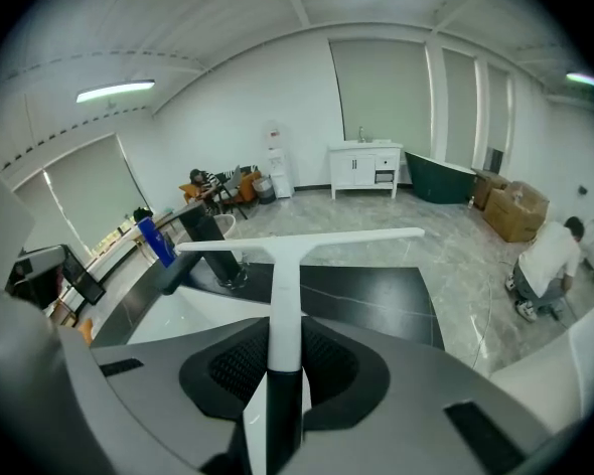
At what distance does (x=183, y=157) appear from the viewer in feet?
9.095

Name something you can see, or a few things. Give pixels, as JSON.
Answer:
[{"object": "handle", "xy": [284, 318]}]

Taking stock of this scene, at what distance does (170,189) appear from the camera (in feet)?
9.864

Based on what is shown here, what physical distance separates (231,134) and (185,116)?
1208 millimetres

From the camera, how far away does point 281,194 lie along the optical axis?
2644 millimetres

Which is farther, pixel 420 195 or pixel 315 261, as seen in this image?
pixel 420 195

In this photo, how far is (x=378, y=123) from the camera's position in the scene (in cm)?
191.2

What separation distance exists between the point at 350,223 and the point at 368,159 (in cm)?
97.0

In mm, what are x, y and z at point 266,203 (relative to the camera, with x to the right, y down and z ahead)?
(-535, -594, 2598)

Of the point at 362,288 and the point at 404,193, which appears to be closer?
the point at 362,288

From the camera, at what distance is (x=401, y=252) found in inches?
49.77

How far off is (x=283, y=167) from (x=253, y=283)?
2.384 m

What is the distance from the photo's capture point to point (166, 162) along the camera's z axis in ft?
9.060

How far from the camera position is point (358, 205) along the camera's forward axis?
203.1cm

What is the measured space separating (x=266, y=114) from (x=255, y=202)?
61.40 inches

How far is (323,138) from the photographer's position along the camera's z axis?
86.82 inches

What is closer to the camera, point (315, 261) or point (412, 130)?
point (315, 261)

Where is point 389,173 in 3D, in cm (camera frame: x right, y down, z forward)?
(129.5, -89.8, 189.0)
